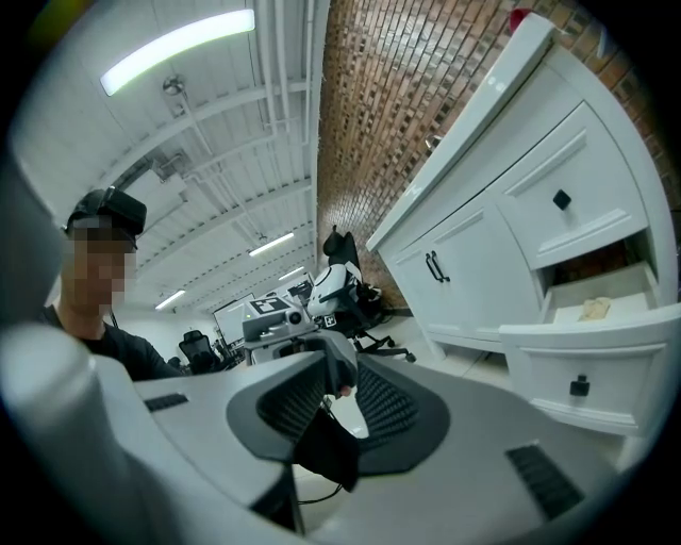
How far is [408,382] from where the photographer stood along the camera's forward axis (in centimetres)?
6.5

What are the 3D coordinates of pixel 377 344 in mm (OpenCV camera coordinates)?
(248, 528, 1043)

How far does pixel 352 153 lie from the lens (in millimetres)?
1247

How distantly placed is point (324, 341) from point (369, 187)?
1.352 meters

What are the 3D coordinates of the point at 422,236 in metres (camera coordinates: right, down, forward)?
(0.287, -0.111, 0.528)

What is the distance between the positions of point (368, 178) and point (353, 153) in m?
0.284

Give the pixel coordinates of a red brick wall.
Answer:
[404, 85]

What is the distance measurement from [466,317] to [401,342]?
78.1 cm

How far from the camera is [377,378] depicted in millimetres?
79

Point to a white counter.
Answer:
[468, 126]

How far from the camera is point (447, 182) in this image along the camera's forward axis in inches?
13.89

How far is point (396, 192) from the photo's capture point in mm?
1032

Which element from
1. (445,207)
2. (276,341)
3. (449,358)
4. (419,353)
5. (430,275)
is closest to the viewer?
(276,341)

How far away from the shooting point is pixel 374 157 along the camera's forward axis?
3.464 feet

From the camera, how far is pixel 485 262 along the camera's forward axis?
1.151 ft

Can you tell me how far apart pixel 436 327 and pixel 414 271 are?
281 millimetres

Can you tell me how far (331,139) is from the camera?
141.8cm

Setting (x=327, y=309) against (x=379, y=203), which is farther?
(x=379, y=203)

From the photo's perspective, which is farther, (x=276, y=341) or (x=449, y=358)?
(x=449, y=358)
